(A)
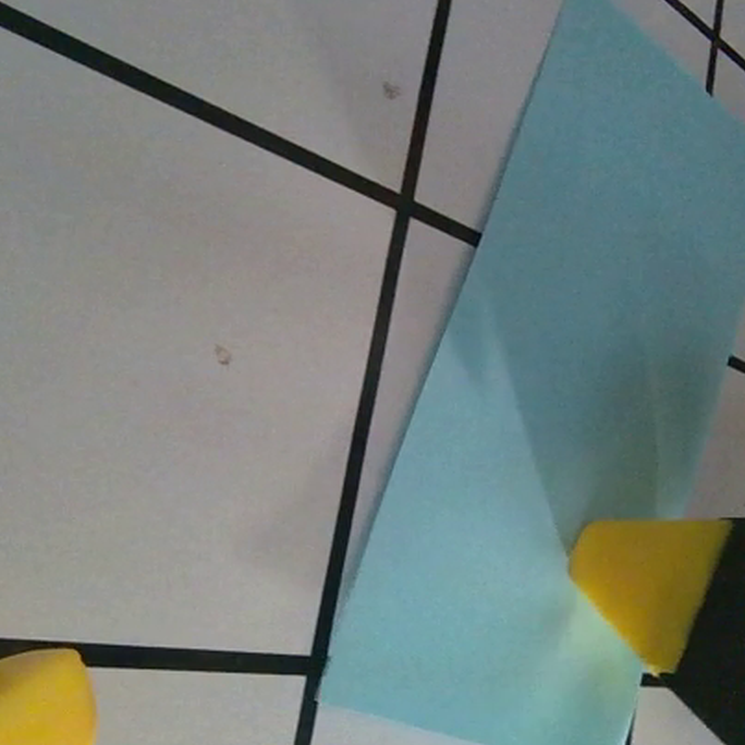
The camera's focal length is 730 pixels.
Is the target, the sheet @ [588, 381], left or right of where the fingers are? right
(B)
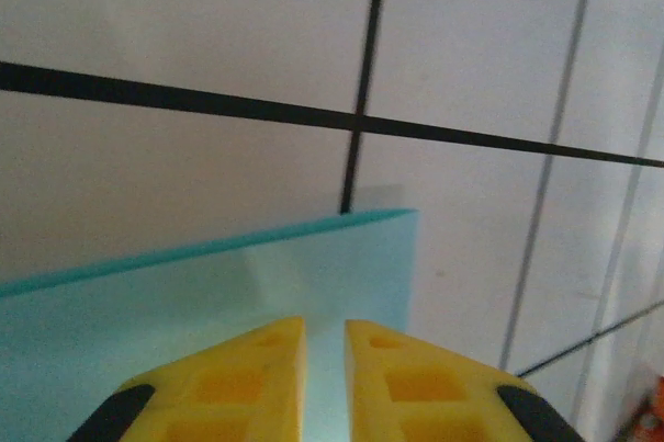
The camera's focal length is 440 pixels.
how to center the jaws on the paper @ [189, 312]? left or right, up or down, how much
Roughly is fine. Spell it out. left by three centimetres, then up by one centimetre
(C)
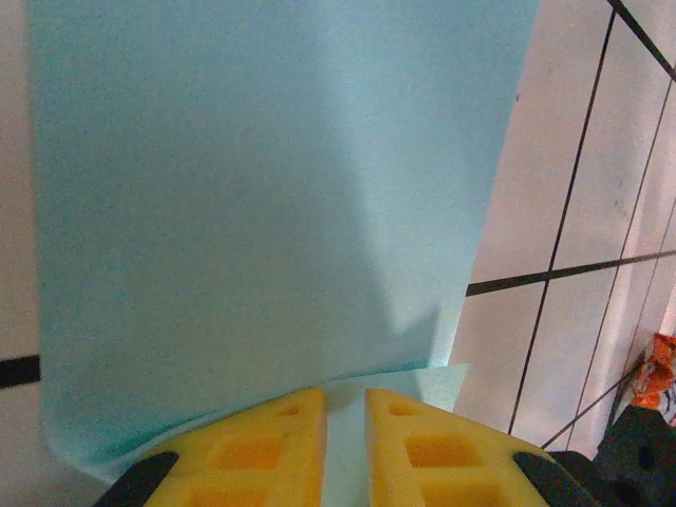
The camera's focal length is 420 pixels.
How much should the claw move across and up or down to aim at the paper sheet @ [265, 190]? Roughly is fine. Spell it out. left by one centimetre, then up by five centimetres
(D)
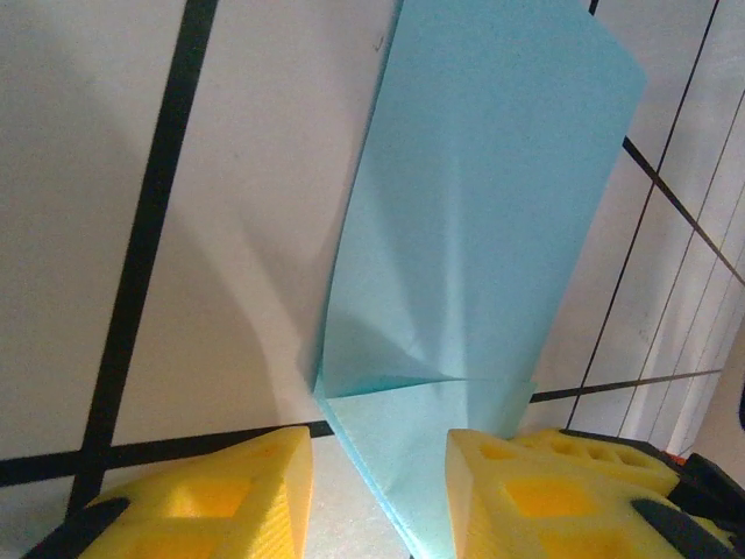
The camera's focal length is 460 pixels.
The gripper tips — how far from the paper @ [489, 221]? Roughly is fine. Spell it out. six centimetres
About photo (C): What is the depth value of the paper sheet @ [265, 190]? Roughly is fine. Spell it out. seven centimetres
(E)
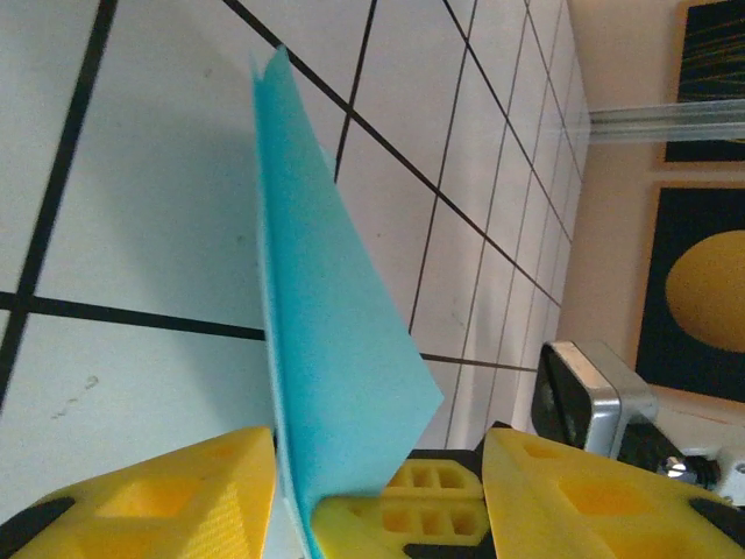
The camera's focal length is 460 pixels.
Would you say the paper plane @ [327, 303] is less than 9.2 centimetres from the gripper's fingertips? yes
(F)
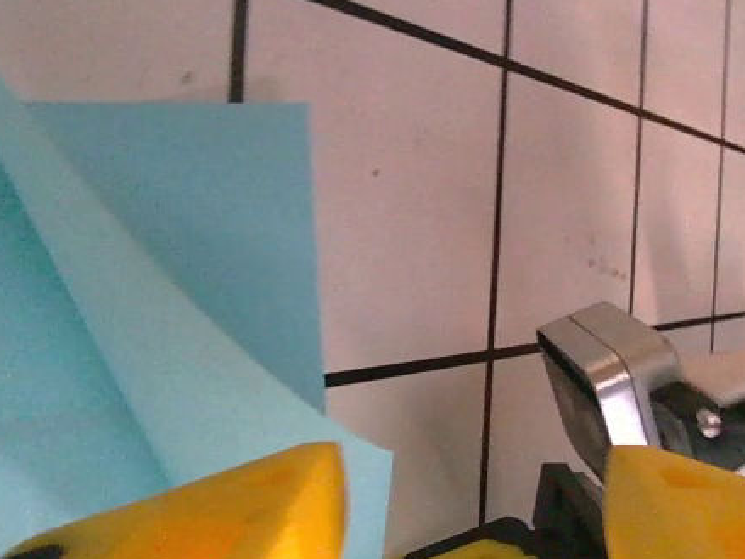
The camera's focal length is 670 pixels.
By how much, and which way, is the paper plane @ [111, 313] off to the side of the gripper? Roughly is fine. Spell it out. left by seven centimetres
